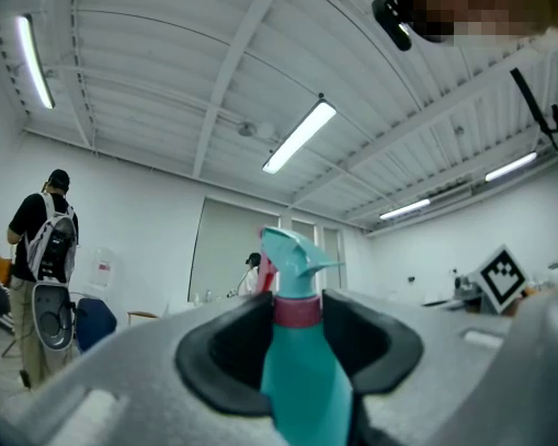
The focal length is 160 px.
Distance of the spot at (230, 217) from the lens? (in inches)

116.1

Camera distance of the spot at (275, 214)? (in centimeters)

344.0

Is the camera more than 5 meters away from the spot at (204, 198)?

nope

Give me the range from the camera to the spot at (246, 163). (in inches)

97.9

